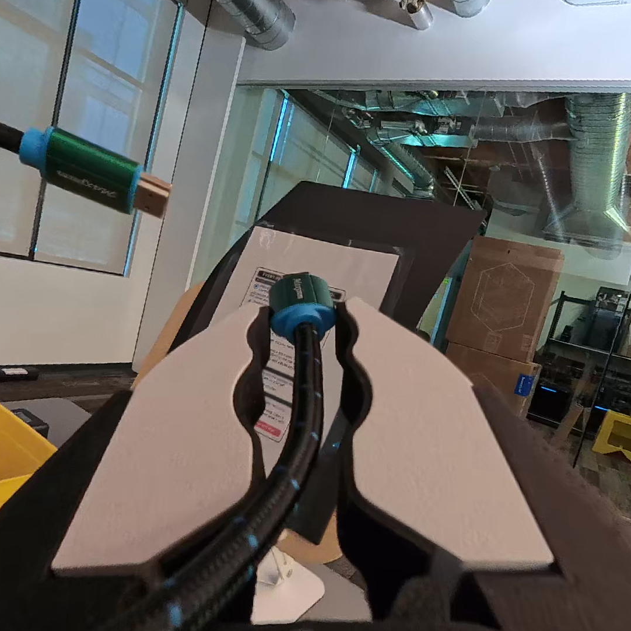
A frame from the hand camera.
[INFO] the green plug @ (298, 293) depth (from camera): 13.9 cm
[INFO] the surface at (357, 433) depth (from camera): 8.3 cm
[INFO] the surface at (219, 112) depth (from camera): 354.0 cm
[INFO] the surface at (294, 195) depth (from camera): 70.9 cm
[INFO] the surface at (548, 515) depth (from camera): 6.9 cm
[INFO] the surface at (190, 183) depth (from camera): 363.5 cm
